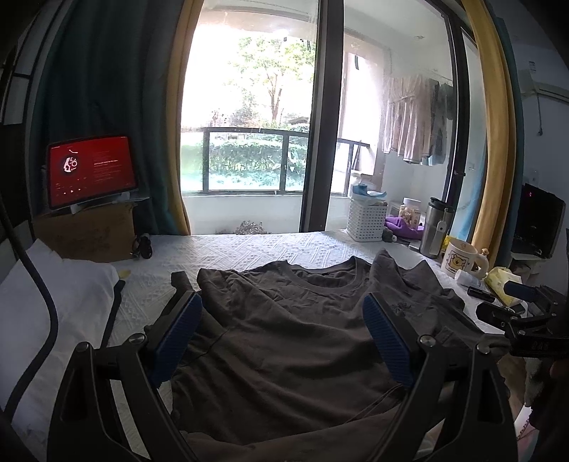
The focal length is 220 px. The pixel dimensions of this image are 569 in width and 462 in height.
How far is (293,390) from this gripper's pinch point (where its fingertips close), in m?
0.167

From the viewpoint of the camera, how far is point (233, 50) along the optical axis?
1.001 meters

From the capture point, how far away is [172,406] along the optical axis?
0.159m

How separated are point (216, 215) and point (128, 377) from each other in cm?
192.6

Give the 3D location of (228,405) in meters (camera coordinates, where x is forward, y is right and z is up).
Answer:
(0.178, -0.059, -0.185)

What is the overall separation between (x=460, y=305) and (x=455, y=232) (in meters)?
1.217

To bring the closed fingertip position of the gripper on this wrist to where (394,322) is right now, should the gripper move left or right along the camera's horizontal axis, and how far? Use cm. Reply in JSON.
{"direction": "right", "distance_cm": 4.7}

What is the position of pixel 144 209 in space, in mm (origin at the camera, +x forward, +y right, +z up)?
(490, -365, 68)

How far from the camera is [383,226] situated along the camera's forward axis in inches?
24.64

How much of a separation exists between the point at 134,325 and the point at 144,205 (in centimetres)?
33.9

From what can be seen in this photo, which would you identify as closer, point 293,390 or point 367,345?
point 293,390

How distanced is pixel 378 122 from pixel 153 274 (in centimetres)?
243.9

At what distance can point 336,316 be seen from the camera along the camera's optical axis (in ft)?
1.103

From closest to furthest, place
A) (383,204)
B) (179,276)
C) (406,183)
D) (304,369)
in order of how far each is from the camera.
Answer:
(304,369) < (179,276) < (383,204) < (406,183)

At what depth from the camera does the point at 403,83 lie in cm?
124.4

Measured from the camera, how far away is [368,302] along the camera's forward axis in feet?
0.335

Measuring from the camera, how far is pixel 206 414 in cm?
16.2

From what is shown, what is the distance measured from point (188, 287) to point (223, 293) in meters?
0.062

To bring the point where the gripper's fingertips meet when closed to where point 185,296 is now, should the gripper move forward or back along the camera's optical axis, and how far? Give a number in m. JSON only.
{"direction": "back", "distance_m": 0.029}

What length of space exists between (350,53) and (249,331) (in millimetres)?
2860

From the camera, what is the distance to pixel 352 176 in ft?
7.716

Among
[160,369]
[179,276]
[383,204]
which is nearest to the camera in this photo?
[160,369]

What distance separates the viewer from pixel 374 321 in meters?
0.093

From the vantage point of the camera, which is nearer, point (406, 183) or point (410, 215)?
point (410, 215)

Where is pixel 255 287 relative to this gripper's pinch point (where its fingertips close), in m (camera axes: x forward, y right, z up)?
(0.238, -0.047, -0.056)

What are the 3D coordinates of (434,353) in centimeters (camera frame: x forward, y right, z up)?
(5.6, 5.5, -4.3)

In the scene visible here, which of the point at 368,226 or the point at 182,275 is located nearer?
the point at 182,275
